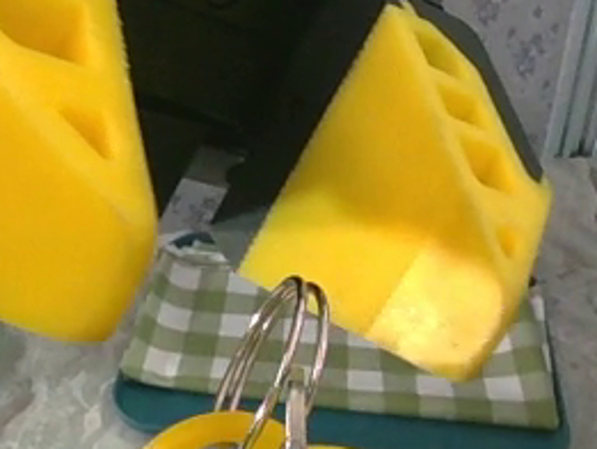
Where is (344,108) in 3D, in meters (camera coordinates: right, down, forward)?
(0.008, -0.020, 0.153)

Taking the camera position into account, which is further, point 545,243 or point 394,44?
point 545,243

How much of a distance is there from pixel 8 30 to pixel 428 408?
557mm

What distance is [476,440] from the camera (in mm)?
599

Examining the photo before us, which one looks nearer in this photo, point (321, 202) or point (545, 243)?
point (321, 202)

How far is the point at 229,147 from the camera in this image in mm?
184

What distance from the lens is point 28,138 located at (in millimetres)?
82

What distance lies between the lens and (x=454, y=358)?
4.87 inches

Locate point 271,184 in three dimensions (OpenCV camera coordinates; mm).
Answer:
(-5, -8, 167)

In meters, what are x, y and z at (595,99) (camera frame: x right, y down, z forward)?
(0.315, -0.133, 0.944)

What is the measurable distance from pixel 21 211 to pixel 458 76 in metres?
0.089

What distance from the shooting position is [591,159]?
3.053 feet

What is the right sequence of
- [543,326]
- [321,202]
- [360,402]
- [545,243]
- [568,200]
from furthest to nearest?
1. [568,200]
2. [545,243]
3. [543,326]
4. [360,402]
5. [321,202]

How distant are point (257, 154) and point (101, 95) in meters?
0.084

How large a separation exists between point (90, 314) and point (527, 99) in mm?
909

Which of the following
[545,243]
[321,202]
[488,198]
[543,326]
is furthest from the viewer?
[545,243]

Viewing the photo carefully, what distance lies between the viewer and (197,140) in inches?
6.83

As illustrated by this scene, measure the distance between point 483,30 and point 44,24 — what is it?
2.704ft

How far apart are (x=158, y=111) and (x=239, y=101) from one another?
0.63 inches

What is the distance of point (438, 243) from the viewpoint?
0.130 meters

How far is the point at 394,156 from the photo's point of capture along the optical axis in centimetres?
14.0

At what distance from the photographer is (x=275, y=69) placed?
0.171 meters
